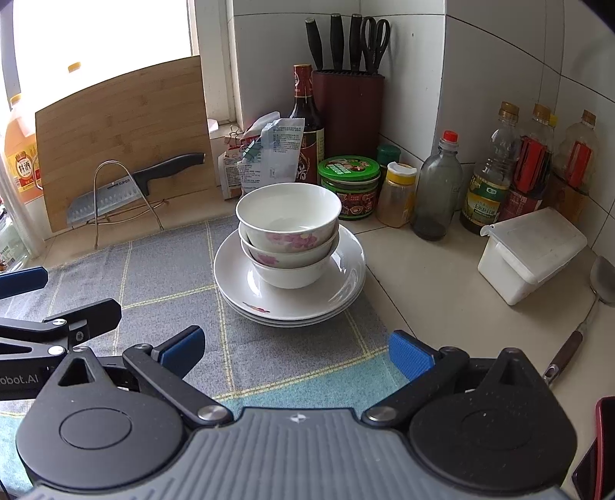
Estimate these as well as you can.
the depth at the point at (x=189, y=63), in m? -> About 0.386 metres from the camera.
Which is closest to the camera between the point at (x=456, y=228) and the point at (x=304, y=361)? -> The point at (x=304, y=361).
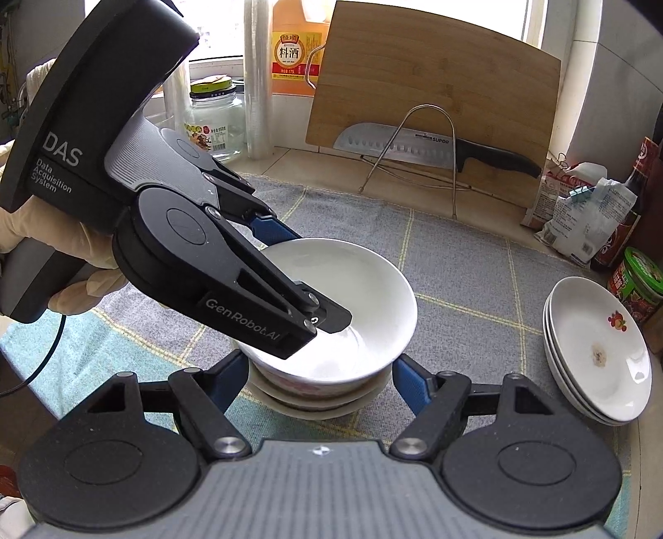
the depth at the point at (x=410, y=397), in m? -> About 0.113 metres from the camera.
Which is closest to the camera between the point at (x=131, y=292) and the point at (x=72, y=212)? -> The point at (x=72, y=212).
